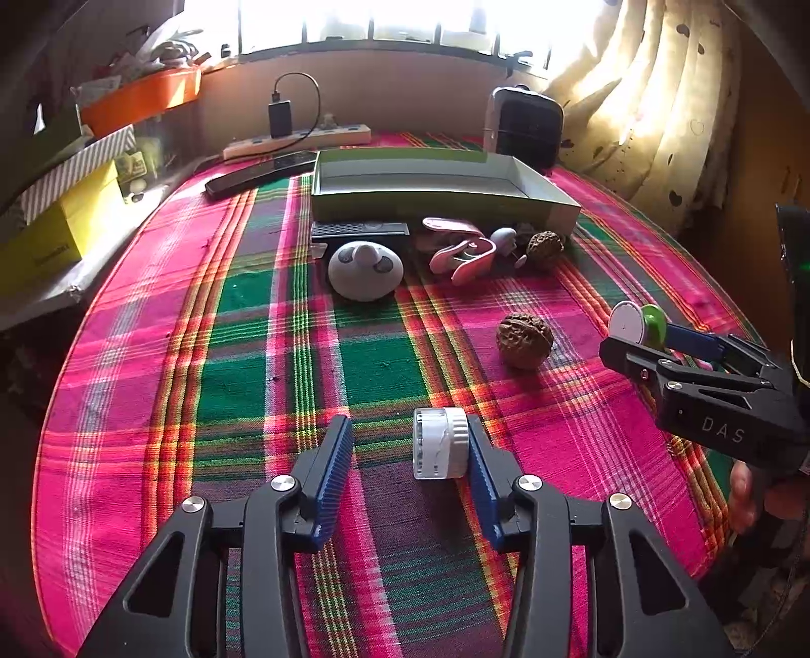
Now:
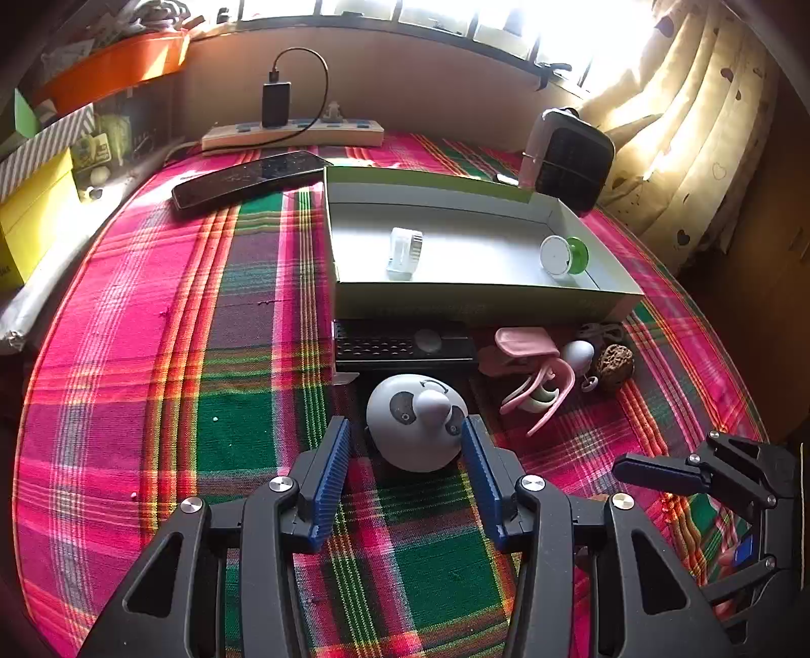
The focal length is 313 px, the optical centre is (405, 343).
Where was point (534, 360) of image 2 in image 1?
[458, 236]
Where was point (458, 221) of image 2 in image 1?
[422, 180]
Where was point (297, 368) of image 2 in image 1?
[292, 257]
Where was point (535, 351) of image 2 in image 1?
[457, 229]
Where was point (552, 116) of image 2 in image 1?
[501, 93]
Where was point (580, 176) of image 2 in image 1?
[533, 138]
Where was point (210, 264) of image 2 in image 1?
[238, 219]
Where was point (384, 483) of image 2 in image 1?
[340, 306]
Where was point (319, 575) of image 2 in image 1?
[283, 359]
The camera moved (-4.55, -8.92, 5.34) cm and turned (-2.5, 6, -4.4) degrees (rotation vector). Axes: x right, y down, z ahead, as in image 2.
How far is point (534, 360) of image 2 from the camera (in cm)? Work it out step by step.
Match in image 1: (458, 236)
Lens distortion: too large to triangulate
Depth ≈ 15.2 cm
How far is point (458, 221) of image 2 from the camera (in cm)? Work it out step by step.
Match in image 1: (422, 180)
Lens distortion: too large to triangulate
Depth ≈ 25.5 cm
